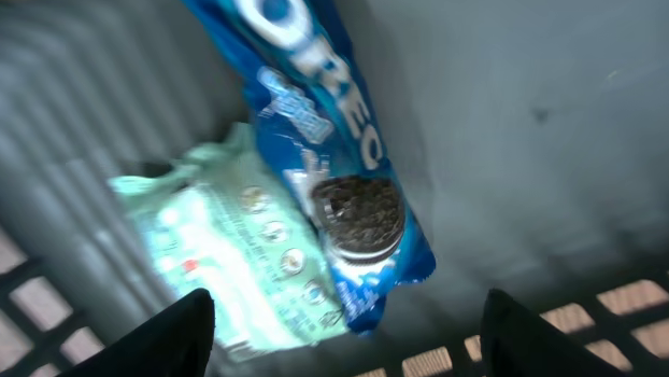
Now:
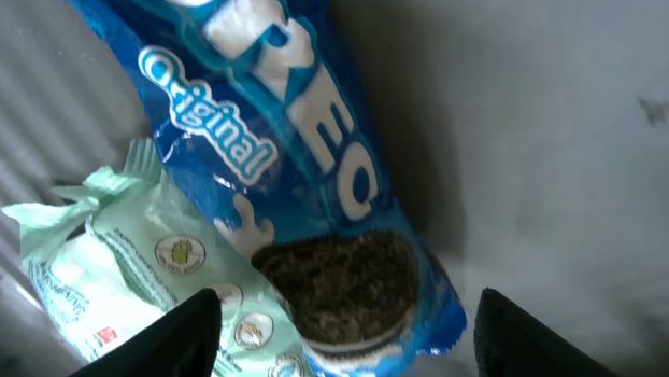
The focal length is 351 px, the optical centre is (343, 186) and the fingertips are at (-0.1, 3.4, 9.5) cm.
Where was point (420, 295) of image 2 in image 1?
[406, 226]
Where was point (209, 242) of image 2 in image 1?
[273, 191]
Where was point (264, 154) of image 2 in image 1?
[325, 128]
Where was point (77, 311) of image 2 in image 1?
[172, 246]
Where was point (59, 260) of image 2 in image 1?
[164, 208]
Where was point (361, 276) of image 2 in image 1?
[373, 205]
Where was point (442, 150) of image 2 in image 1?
[415, 139]
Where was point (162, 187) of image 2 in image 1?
[248, 153]
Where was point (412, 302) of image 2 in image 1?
[401, 229]
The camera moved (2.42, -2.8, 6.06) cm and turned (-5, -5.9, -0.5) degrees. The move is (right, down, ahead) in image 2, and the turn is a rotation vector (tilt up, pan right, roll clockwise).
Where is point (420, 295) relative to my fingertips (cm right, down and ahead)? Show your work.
Same point in image 1: (406, 226)
Lens distortion: small
Without the rotation = (406, 226) rotated by (5, 5.9, 0.5) degrees = (443, 196)
Disparity in y = 196 - 295 = -99 px
Pixels from centre = 196 - 186 = 10 px
Depth = (focal length * move down - pixels from centre * move ahead) / disparity = (351 * (-2.8) - 10 * 6.06) / (-99) = (-982.8 - 60.6) / (-99) = -1043.4 / (-99) = 10.5 cm
Right of the camera = (x - centre x) * depth / focal length = (420 - 343) * 10.5 / 351 = 2.3 cm
Down from the camera = (y - centre y) * depth / focal length = (295 - 186) * 10.5 / 351 = 3.3 cm
Offset = (right, down, depth) - fingertips = (2.3, 3.3, 10.5) - (-0.1, 3.4, 9.5) = (2.4, -0.1, 1.0) cm
Between the fingers? maybe
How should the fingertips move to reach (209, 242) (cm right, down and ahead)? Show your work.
Same point in image 1: (273, 191)
Lens distortion: small
Without the rotation = (273, 191) rotated by (5, 5.9, 0.5) degrees = (310, 160)
Disparity in x = 310 - 209 = 101 px
Pixels from centre = 310 - 343 = -33 px
Depth = (focal length * move right - pixels from centre * move ahead) / disparity = (351 * 2.42 - (-33) * 6.06) / 101 = (849.42 - (-199.98)) / 101 = 1049.4 / 101 = 10.4 cm
Right of the camera = (x - centre x) * depth / focal length = (209 - 343) * 10.4 / 351 = -4.0 cm
Down from the camera = (y - centre y) * depth / focal length = (242 - 186) * 10.4 / 351 = 1.7 cm
Offset = (right, down, depth) - fingertips = (-4.0, 1.7, 10.4) - (-0.1, 3.4, 9.5) = (-3.9, -1.7, 0.9) cm
Between the fingers? no
